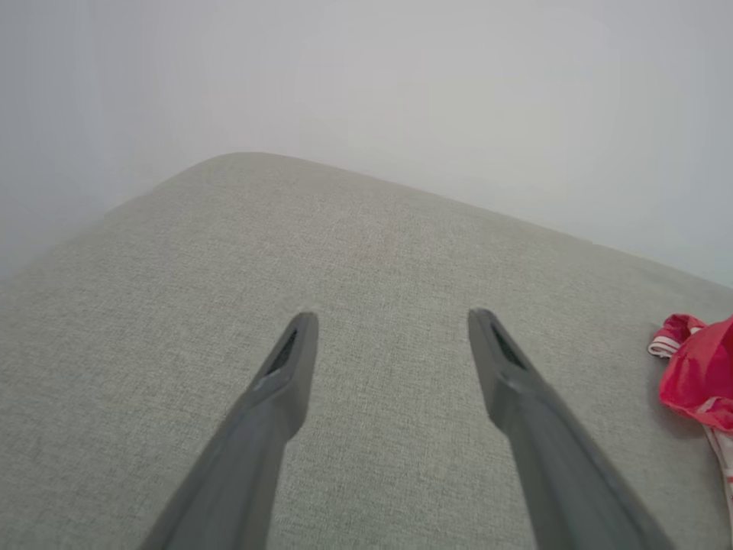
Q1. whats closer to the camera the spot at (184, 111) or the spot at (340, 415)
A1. the spot at (340, 415)

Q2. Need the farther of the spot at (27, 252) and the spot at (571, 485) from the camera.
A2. the spot at (27, 252)

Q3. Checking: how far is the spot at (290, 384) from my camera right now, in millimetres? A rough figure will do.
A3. 80 millimetres

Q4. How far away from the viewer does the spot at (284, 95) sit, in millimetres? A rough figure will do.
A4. 632 millimetres

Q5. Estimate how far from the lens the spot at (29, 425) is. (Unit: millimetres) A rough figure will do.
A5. 187 millimetres

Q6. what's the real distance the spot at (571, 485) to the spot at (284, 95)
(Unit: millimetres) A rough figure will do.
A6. 688 millimetres

